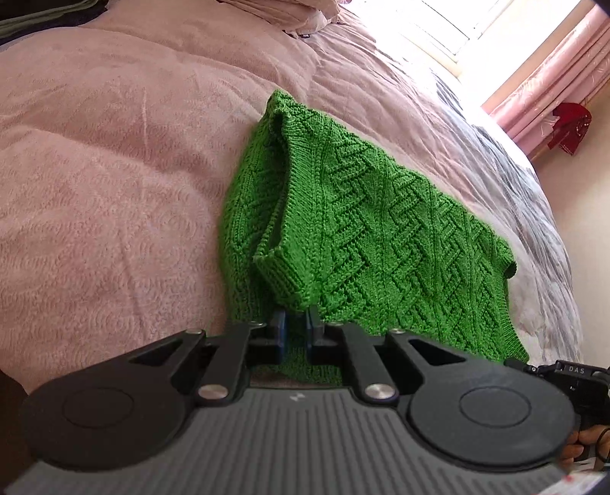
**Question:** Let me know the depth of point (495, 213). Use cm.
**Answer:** approximately 50.5 cm

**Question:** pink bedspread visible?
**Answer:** yep

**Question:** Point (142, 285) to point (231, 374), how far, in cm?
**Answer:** approximately 10.4 cm

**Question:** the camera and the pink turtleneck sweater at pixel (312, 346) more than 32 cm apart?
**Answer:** no pink turtleneck sweater visible

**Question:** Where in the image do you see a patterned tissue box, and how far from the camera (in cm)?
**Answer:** not in frame

